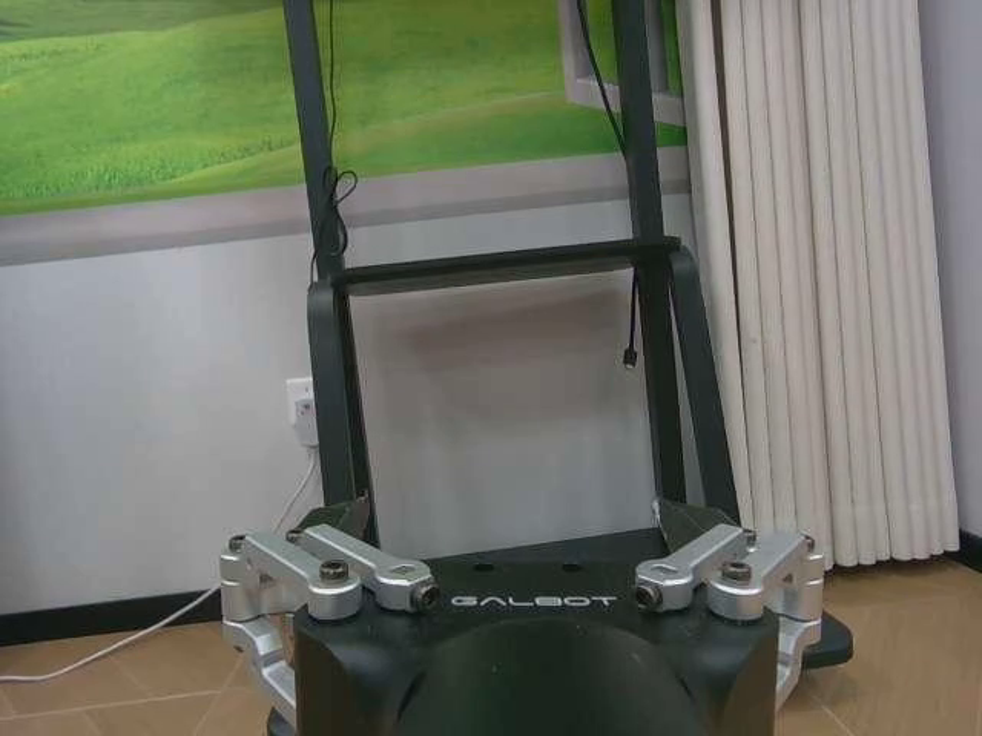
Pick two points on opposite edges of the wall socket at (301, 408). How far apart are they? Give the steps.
Actual size: about 12.0 cm
Edges: (299, 377), (304, 445)
Size in pixels = sqrt((304 - 299)^2 + (445 - 377)^2) = 68 px
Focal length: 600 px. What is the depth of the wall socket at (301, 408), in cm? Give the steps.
Depth = focal length * actual size / size in pixels = 600 * 12.0 / 68 = 105.9 cm
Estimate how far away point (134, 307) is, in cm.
105.2
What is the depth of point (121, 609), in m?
1.088
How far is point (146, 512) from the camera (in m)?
1.085
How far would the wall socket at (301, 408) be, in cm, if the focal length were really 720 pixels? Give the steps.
Depth = focal length * actual size / size in pixels = 720 * 12.0 / 68 = 127.1 cm
